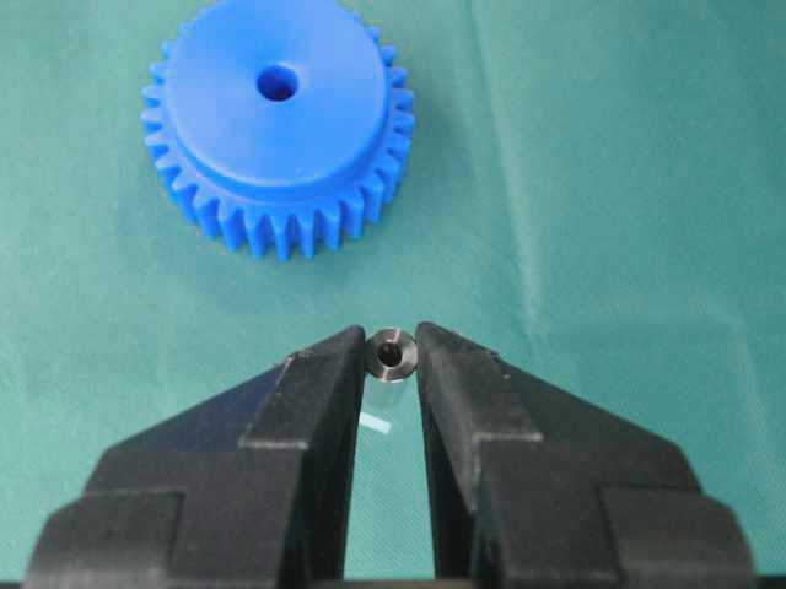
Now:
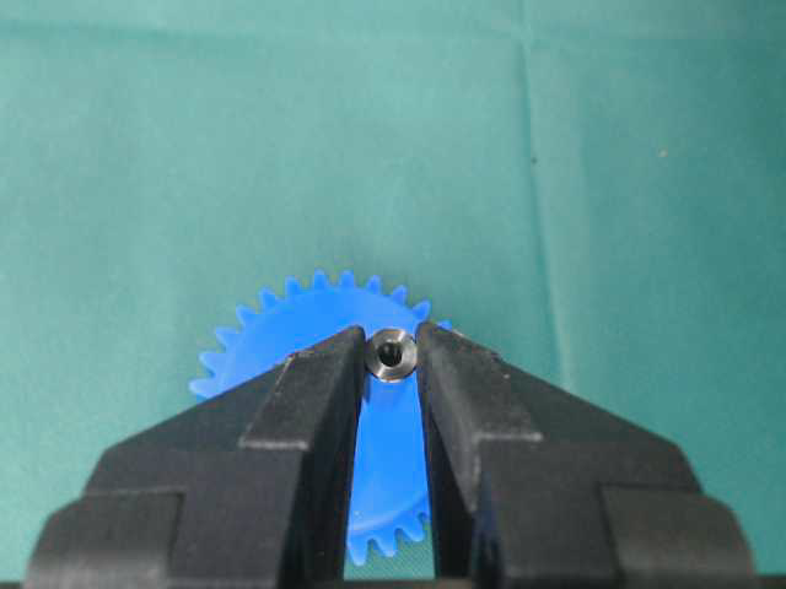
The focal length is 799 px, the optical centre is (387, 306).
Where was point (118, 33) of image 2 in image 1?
out of view
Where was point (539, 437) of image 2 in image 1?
on the gripper
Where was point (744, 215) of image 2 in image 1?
out of view
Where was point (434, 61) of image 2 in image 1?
out of view
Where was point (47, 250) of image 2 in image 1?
out of view
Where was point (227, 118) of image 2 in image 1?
out of view
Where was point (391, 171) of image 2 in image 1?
out of view
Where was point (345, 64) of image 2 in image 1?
out of view
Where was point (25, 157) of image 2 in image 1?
out of view
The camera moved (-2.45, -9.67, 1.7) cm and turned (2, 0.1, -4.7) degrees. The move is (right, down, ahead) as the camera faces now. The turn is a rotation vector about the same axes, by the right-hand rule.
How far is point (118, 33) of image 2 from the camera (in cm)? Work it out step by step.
In image 1: out of view, so can't triangulate
Depth by eye ≈ 29.4 cm
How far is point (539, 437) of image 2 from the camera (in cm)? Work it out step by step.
In image 1: it moves with the camera, so can't triangulate
Depth by eye ≈ 8.9 cm
